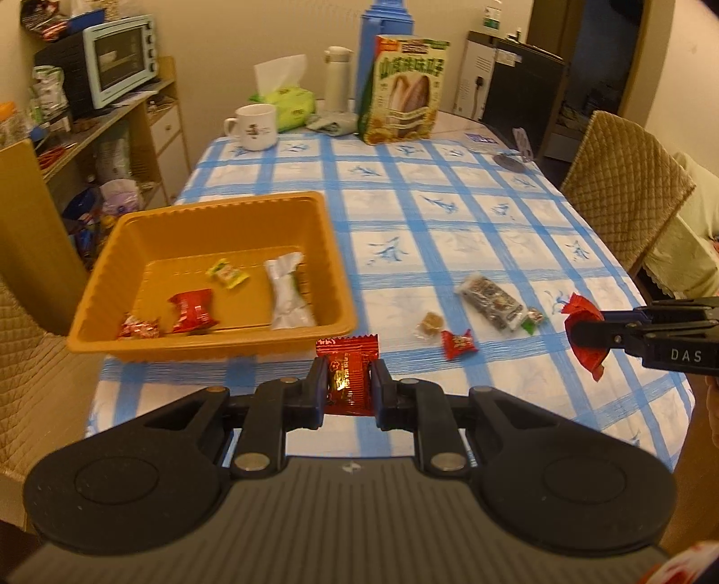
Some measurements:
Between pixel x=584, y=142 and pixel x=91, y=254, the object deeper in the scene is pixel x=584, y=142.
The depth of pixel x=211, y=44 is 101 cm.
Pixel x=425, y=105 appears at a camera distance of 67 cm.
